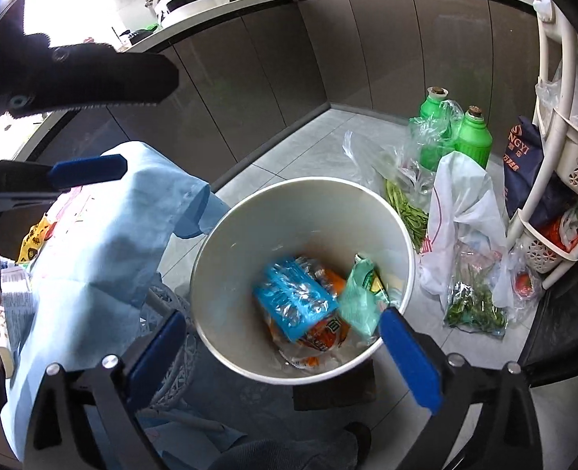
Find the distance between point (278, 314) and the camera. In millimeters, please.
268mm.
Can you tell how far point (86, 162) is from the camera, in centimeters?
10.6cm.
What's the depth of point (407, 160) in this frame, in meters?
0.675m.
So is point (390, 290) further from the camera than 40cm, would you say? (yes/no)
No.
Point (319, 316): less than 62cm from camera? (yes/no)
Yes.
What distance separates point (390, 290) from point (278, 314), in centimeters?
12.9cm.
